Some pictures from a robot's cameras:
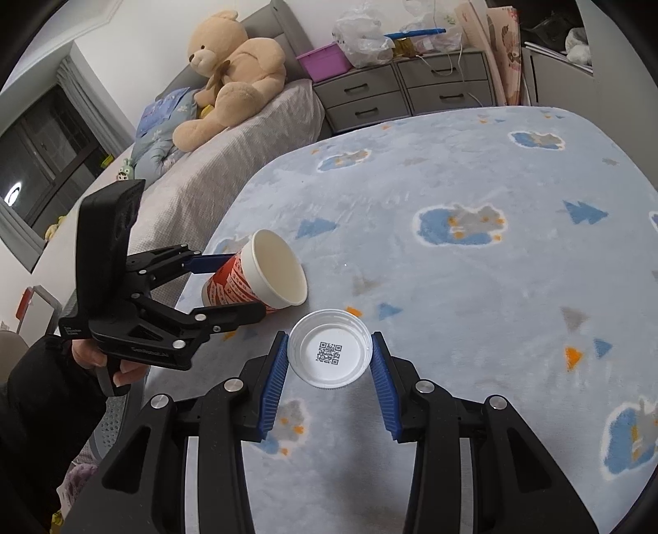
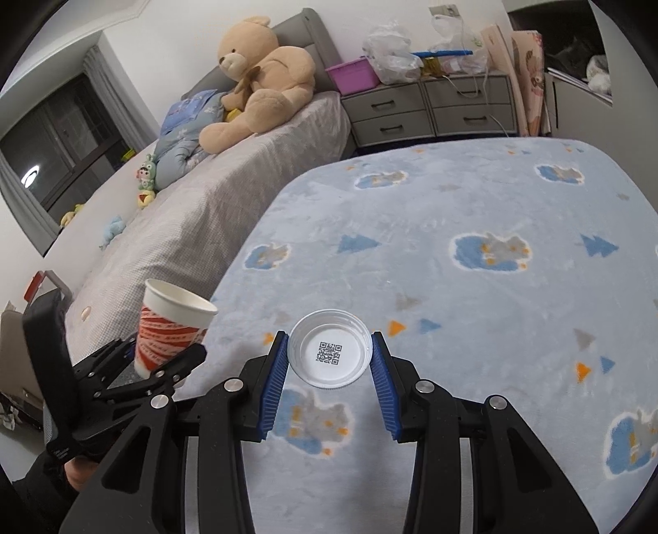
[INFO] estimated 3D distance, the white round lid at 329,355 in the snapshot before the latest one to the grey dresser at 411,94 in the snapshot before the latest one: 54.0 inches
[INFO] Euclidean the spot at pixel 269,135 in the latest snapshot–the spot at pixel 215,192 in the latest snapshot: 15.1 inches
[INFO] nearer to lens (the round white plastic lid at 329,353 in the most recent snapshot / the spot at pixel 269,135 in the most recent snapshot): the round white plastic lid at 329,353 in the most recent snapshot
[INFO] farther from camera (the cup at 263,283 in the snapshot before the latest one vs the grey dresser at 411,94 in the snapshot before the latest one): the grey dresser
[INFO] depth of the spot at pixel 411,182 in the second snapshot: 13.5 inches
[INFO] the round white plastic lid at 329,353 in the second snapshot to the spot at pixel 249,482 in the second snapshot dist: 6.3 inches
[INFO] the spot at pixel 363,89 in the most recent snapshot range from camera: 42.4 inches
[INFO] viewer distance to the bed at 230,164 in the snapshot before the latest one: 27.8 inches
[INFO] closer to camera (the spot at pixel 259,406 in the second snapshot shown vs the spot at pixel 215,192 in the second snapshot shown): the spot at pixel 259,406 in the second snapshot shown
